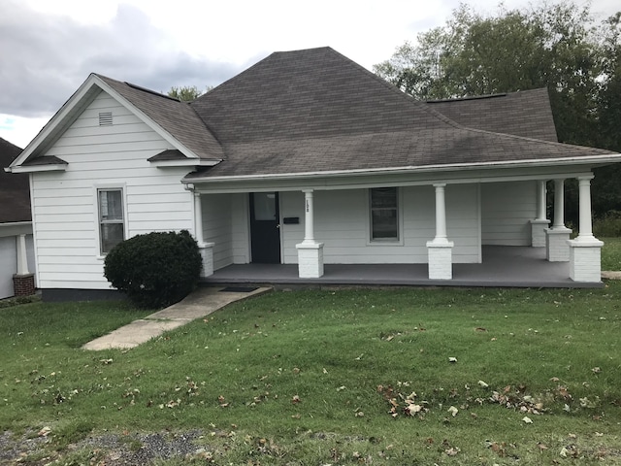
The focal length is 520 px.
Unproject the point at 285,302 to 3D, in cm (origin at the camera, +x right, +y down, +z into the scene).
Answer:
(-48, 135, 1009)

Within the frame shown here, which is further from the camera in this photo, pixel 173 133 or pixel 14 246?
pixel 14 246

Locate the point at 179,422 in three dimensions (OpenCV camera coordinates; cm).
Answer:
(-122, 176, 482)

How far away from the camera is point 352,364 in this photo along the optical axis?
19.3 ft

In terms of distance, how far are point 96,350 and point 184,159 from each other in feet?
17.2

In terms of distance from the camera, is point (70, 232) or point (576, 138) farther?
point (576, 138)

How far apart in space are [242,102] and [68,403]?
11.0 meters

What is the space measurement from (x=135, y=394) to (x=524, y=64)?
29751mm

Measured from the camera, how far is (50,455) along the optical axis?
4.38m

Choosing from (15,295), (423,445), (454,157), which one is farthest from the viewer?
(15,295)

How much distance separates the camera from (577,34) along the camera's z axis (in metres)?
30.9

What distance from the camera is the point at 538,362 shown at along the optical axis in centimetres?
558

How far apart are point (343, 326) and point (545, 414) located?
323 centimetres

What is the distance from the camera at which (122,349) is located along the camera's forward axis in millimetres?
7469

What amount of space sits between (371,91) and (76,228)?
8.23 metres

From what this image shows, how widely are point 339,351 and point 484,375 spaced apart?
169 centimetres

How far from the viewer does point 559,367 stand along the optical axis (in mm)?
5426

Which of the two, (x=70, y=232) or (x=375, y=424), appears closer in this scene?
(x=375, y=424)

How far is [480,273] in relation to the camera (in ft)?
36.0

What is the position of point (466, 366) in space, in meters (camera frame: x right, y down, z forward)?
(1.67, 1.43, 5.57)

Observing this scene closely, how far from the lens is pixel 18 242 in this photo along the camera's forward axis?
1923cm

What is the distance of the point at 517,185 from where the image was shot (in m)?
15.7

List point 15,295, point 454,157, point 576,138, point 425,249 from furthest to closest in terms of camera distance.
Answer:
point 576,138 → point 15,295 → point 425,249 → point 454,157
